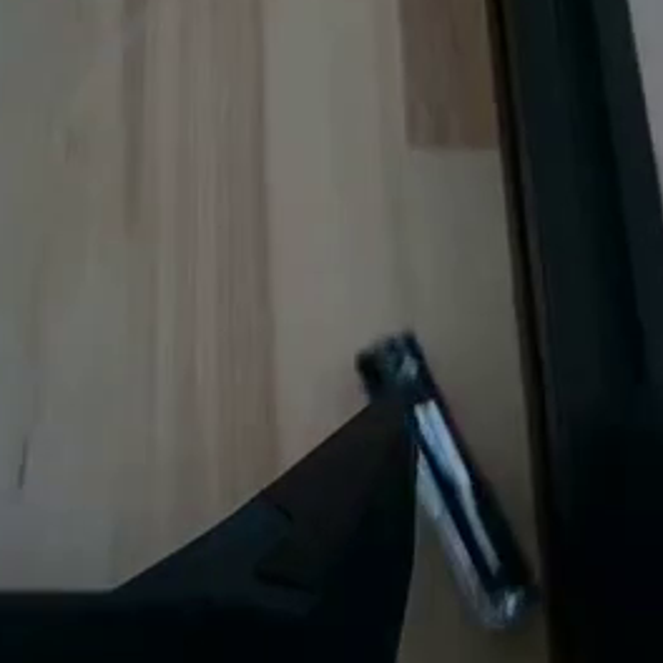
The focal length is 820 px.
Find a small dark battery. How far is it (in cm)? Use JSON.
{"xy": [460, 508], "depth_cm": 11.8}
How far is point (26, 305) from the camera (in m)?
0.13
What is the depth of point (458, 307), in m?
0.13
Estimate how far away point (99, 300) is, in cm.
12.7
